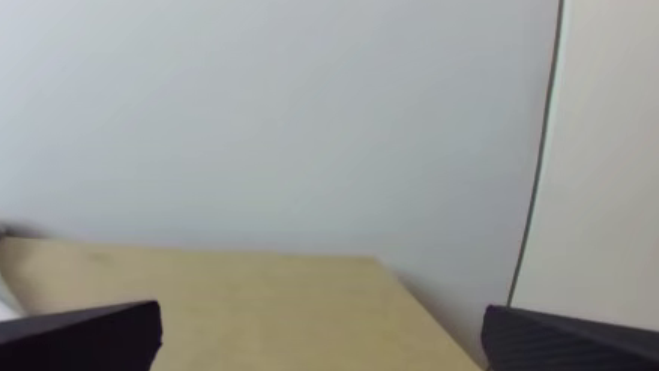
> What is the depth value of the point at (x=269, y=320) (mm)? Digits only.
419
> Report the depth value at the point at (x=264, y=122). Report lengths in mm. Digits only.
592
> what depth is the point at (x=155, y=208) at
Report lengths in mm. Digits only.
575
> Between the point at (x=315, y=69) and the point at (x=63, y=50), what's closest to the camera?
point at (x=63, y=50)
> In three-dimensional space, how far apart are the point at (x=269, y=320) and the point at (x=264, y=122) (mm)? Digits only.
255
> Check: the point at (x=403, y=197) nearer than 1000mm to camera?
yes
